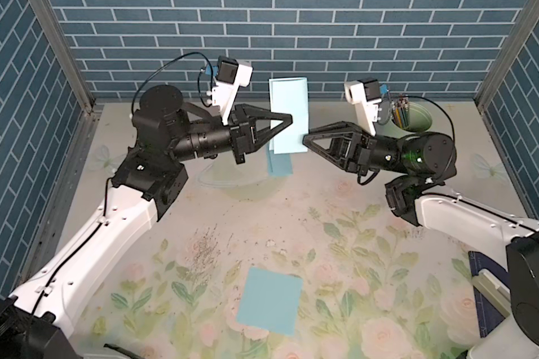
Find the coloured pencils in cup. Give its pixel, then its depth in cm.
(398, 107), 98.1 cm
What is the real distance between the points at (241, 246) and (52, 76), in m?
0.660
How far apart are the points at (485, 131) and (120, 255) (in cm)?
106.2
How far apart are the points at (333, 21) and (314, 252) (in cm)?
57.3
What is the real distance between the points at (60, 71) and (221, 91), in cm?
74.6
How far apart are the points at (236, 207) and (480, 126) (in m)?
0.745
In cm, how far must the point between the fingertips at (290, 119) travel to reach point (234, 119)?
10.0
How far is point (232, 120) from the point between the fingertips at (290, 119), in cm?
10.5
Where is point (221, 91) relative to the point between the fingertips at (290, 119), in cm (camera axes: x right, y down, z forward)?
-10.0, -3.8, -5.4
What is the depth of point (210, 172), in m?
1.072
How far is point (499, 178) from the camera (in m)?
1.069
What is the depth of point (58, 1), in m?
1.012
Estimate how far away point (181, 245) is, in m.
0.940
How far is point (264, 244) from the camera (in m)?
0.942
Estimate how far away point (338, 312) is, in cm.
85.0
